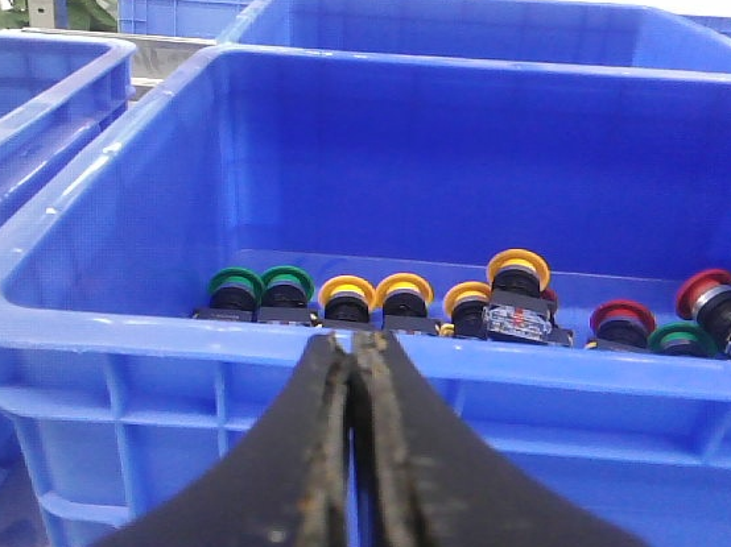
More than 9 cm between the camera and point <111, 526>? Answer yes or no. yes
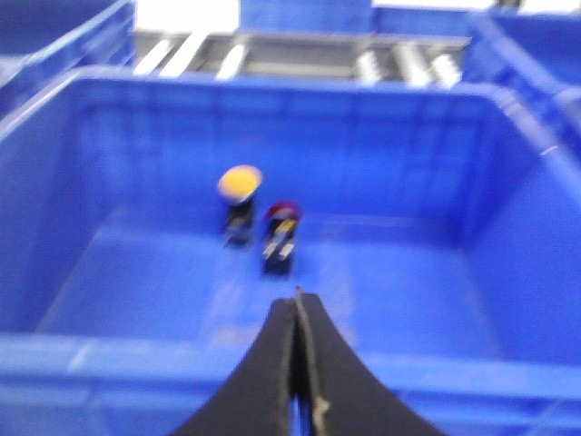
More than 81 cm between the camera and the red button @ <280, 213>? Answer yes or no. no
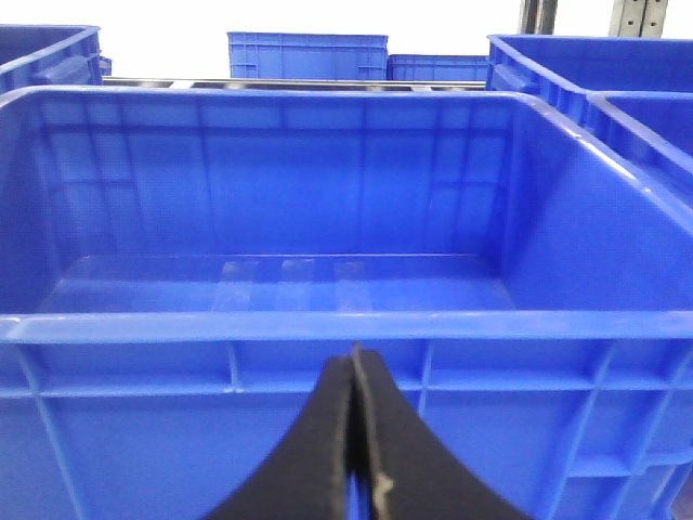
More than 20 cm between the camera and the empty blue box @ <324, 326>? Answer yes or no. no
